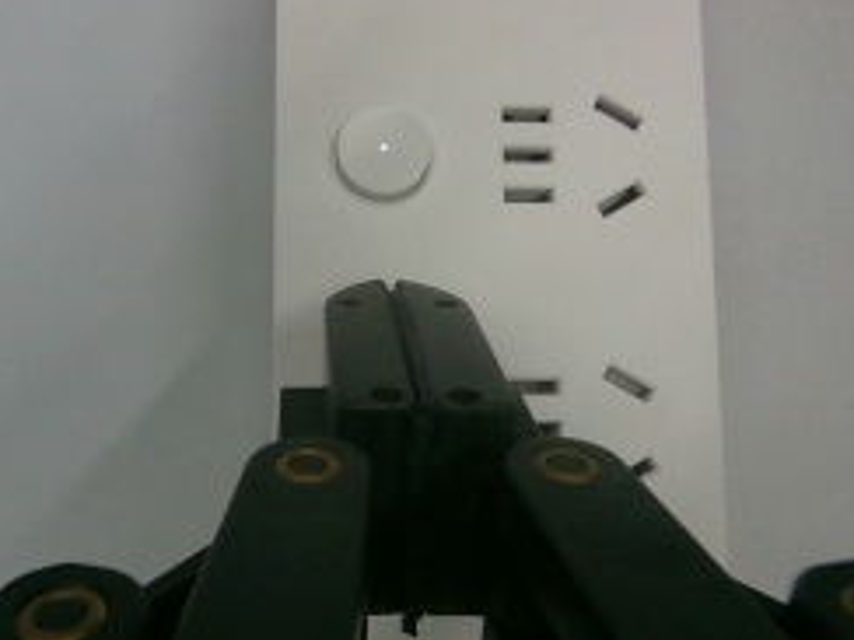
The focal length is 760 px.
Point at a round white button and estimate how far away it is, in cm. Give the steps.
Position in the image: (390, 145)
Opposite edges: (337, 152), (432, 152)
Size in pixels = 432 − 337 = 95 px
True size ≈ 1.5 cm
Depth = focal length × true size / size in pixels = 760 × 1.5 / 95 = 12.0 cm
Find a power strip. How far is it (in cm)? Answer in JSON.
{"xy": [649, 257], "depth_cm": 11.7}
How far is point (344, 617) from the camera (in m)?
0.06
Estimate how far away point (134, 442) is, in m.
0.14
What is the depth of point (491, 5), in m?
0.12
